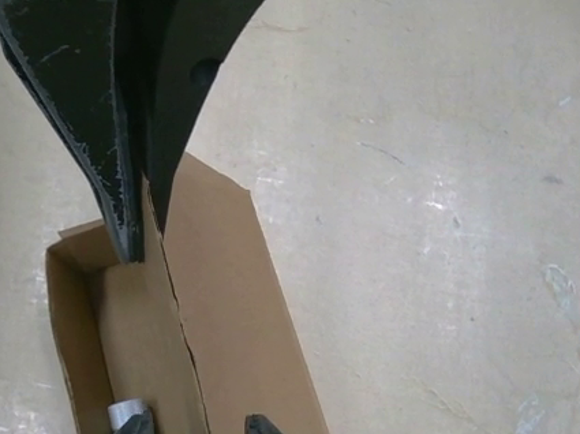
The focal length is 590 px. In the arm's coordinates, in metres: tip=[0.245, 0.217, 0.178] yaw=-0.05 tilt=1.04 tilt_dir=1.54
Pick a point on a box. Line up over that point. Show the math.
Box: at (134, 345)
Spot straight below the gripper: (212, 426)
Offset right in the image ≈ -0.042 m
Offset up in the image ≈ 0.043 m
Image right, in the arm's axes = (cos(yaw), sin(yaw)) = (cos(-0.05), sin(-0.05)) = (0.999, -0.050)
Image up, in the arm's axes = (-sin(yaw), cos(yaw)) = (0.050, 0.999)
Move = offset right * image right + offset up * image up = -0.042 * (0.999, -0.050) + 0.043 * (0.050, 0.999) = (-0.040, 0.045) m
Target = tip + move = (0.245, 0.217) + (-0.040, 0.045) = (0.205, 0.262) m
Length of the move = sqrt((-0.040)^2 + 0.045^2) = 0.060 m
Lined up before moving (within 0.02 m)? 0.060 >= 0.02, so no
